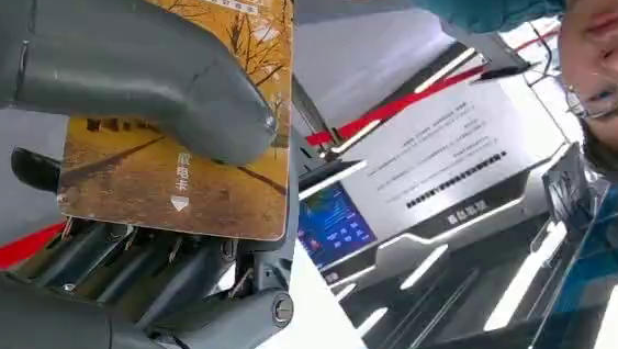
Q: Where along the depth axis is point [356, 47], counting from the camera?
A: 3810 mm
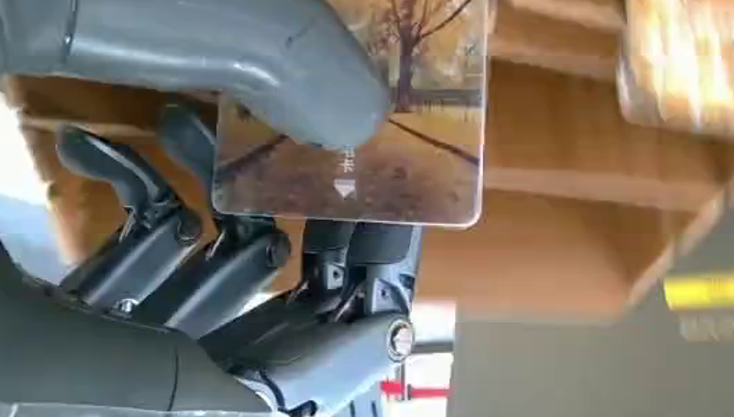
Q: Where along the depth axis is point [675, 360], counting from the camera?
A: 358 mm
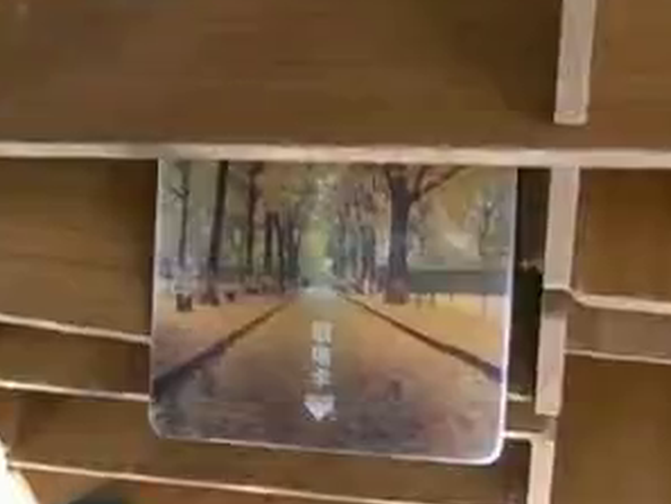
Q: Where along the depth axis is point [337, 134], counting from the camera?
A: 137 mm
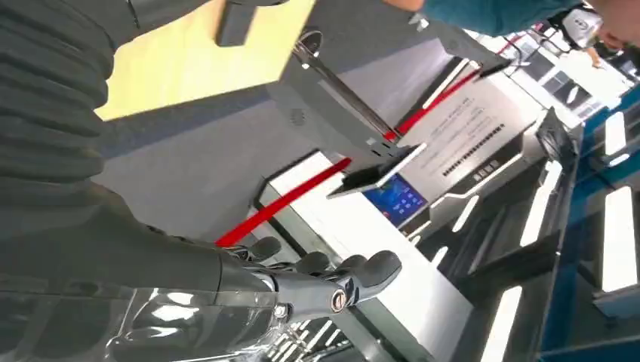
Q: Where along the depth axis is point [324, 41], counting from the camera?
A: 2230 mm
